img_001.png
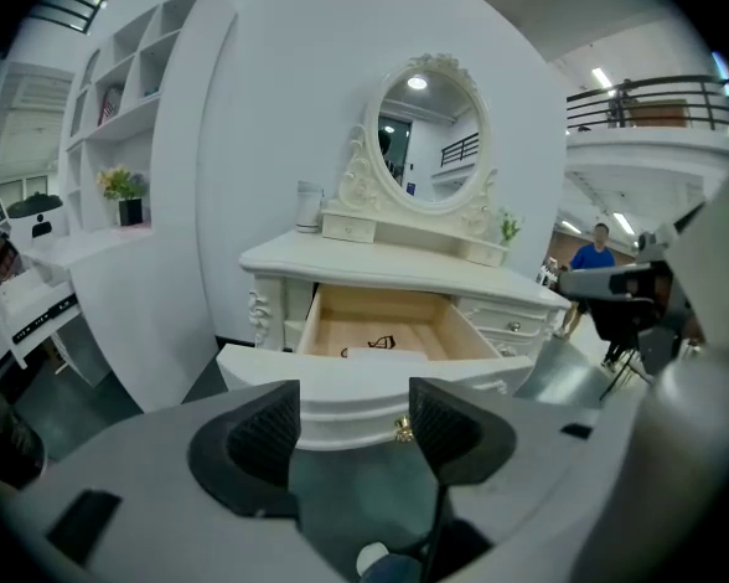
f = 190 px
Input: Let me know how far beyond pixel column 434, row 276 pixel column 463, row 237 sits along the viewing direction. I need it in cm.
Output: 24.1 cm.
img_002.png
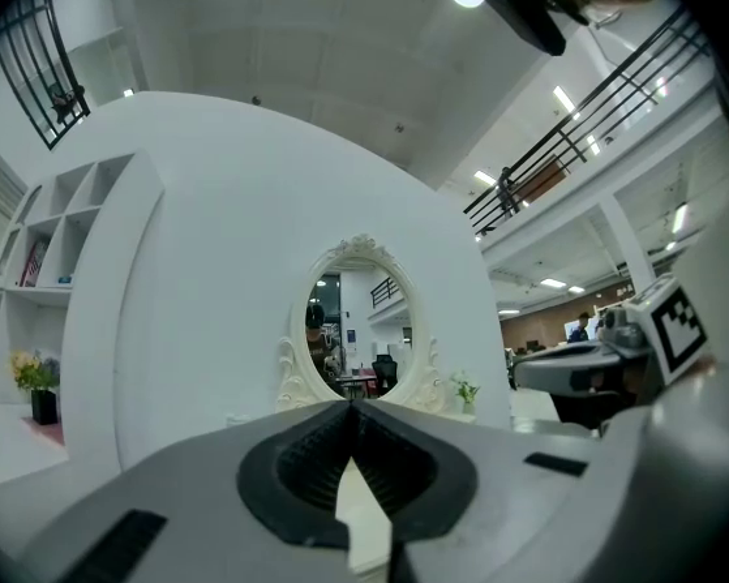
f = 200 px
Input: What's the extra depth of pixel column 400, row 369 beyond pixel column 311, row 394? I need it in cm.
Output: 18.9 cm.
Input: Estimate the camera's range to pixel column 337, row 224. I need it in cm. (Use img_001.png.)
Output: 57.7 cm.
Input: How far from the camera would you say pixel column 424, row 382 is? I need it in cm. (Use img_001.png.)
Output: 8.5 cm.
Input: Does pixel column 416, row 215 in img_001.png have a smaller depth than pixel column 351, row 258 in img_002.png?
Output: Yes.
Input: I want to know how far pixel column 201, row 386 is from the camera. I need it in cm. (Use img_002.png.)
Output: 48.3 cm.
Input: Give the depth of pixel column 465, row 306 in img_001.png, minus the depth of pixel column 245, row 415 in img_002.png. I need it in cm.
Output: -7.7 cm.
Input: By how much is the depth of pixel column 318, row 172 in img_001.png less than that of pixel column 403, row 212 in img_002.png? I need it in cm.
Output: 44.5 cm.
